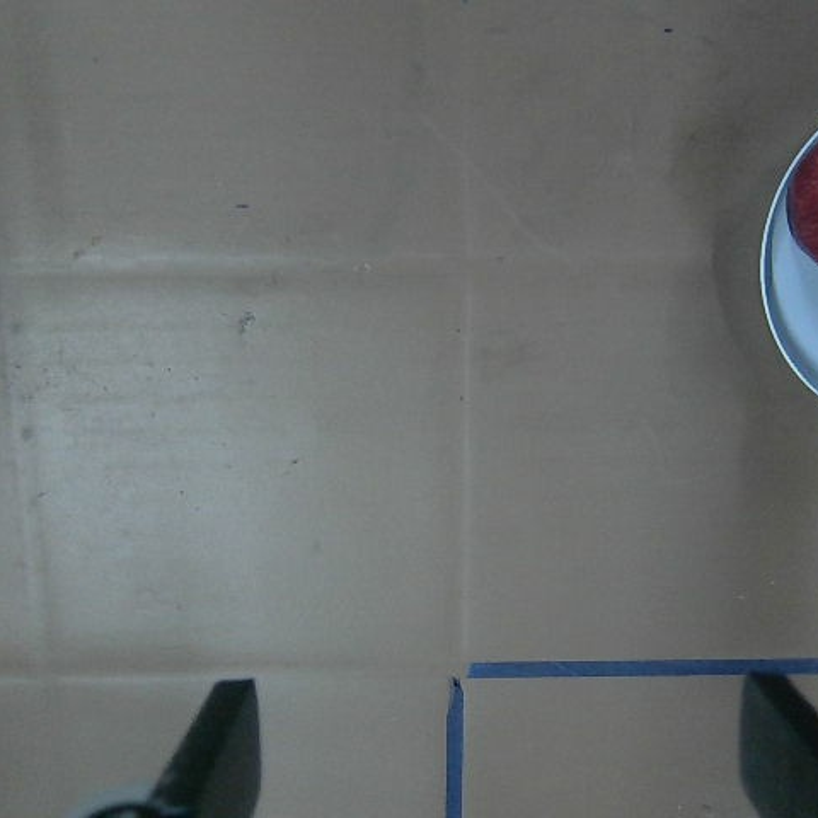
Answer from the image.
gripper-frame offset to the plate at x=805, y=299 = 18.7 cm to the right, 8.7 cm up, 28.1 cm forward.
